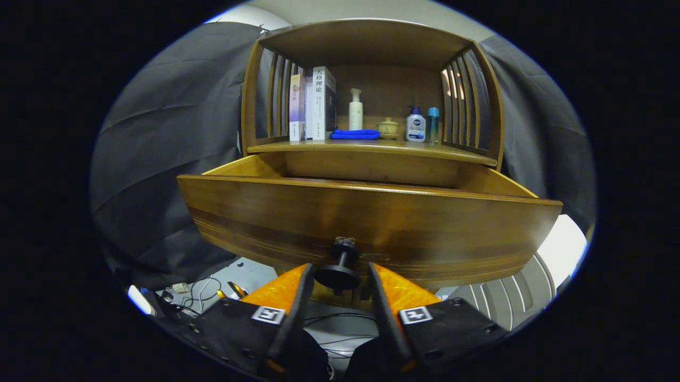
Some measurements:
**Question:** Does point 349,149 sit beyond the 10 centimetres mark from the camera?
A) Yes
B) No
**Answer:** A) Yes

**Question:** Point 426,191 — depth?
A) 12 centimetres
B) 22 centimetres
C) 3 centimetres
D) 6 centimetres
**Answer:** A) 12 centimetres

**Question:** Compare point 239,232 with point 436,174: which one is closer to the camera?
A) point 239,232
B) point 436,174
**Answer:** A) point 239,232

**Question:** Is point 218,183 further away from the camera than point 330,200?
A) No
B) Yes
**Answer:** B) Yes

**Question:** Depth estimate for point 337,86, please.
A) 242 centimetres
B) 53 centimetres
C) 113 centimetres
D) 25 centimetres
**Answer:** B) 53 centimetres

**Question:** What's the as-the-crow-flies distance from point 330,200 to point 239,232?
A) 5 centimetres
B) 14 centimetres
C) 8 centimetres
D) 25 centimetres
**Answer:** B) 14 centimetres

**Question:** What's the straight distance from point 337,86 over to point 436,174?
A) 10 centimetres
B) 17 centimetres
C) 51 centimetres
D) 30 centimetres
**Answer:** C) 51 centimetres

